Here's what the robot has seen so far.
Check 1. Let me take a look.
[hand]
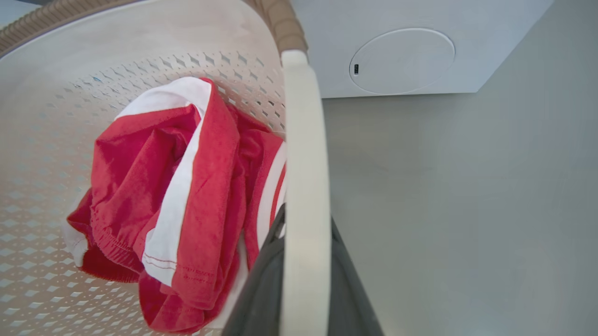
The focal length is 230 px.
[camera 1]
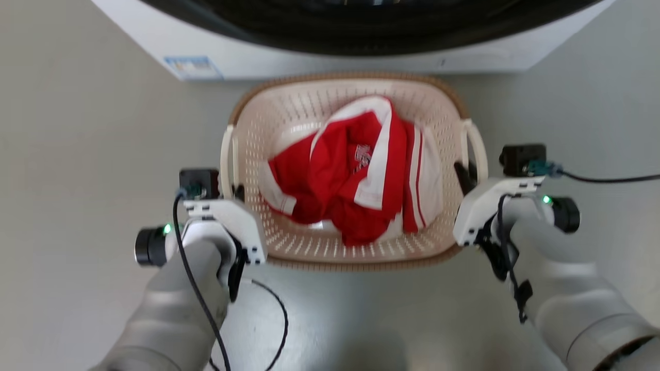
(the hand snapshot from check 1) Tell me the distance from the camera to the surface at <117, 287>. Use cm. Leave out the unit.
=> 21
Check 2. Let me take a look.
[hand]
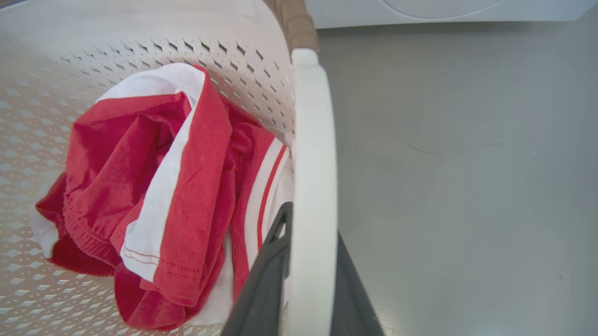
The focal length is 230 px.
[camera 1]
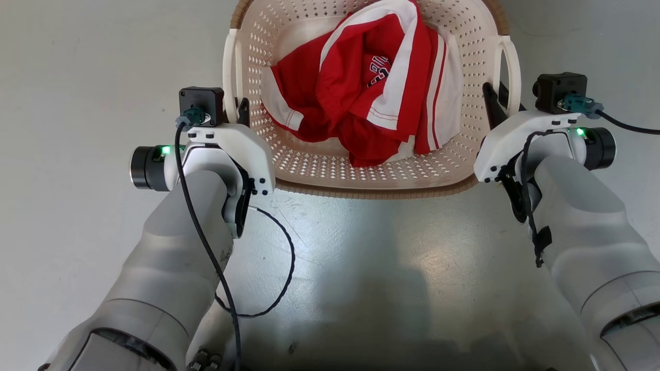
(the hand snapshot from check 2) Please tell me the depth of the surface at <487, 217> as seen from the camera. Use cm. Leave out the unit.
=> 19
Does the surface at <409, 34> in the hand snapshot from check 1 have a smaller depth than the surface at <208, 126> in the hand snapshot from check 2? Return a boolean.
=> false
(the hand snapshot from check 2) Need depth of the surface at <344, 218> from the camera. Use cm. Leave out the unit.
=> 21
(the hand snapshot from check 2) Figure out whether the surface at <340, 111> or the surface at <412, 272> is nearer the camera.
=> surface at <412, 272>
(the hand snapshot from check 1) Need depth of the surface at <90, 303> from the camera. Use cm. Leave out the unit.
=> 20
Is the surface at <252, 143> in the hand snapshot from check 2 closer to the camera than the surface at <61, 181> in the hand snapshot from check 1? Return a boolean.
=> true
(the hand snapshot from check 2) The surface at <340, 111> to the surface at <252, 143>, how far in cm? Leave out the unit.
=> 10
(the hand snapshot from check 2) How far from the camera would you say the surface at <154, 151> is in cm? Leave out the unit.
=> 18
